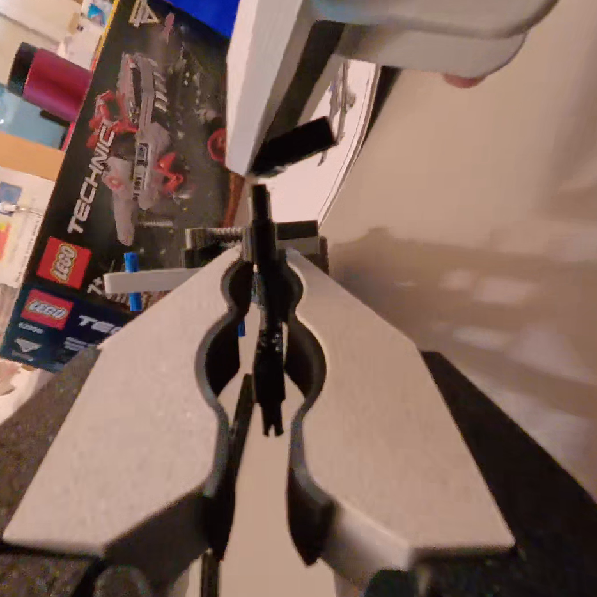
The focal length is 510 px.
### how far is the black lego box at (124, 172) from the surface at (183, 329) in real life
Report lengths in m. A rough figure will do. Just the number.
0.33

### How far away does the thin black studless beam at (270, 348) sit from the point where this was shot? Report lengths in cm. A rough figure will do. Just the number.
13

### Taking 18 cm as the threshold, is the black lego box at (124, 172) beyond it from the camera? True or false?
True

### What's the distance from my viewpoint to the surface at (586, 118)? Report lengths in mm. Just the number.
176

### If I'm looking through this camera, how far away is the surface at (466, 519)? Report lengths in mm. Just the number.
69

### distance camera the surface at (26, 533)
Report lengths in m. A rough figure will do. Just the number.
0.06

